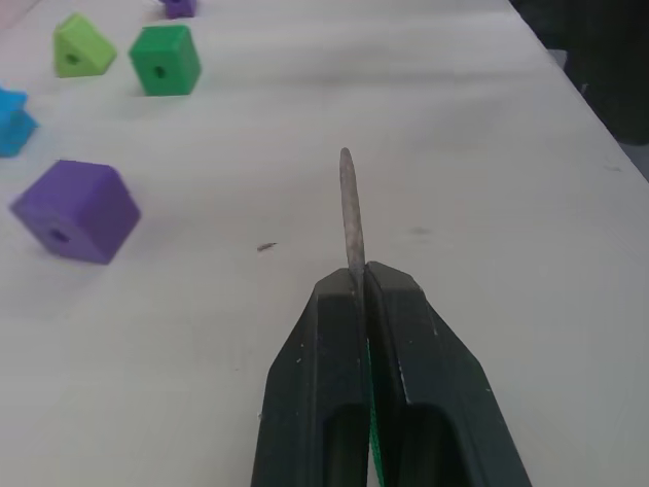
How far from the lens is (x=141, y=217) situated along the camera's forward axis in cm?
17.7

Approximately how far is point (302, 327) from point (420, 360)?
22 millimetres

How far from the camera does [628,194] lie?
16.7 centimetres

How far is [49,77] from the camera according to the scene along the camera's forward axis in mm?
263

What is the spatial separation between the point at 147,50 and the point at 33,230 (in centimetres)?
12.1

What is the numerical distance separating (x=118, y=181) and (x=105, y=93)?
0.12 meters

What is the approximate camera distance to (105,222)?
0.508 feet

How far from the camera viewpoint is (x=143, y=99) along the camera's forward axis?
0.24 meters

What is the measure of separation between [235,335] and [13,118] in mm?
176

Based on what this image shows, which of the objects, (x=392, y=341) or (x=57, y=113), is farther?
(x=57, y=113)

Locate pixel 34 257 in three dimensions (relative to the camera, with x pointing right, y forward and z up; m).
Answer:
(-0.119, 0.164, -0.006)

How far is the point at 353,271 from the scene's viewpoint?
9.4 cm

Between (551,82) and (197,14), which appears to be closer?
(551,82)

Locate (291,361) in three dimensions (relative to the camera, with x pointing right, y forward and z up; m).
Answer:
(-0.005, 0.067, -0.019)

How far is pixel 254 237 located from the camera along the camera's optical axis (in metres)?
0.17

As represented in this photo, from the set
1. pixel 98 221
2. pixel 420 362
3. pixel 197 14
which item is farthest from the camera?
pixel 197 14

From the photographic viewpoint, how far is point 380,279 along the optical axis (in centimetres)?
8.4

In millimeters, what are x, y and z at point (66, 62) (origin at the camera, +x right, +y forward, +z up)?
(-162, 249, 113)

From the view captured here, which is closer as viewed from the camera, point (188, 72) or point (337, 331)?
point (337, 331)

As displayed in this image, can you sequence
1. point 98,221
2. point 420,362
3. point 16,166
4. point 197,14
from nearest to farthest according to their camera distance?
point 420,362
point 98,221
point 16,166
point 197,14

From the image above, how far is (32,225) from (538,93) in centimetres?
24.6

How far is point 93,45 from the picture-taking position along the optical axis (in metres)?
0.25
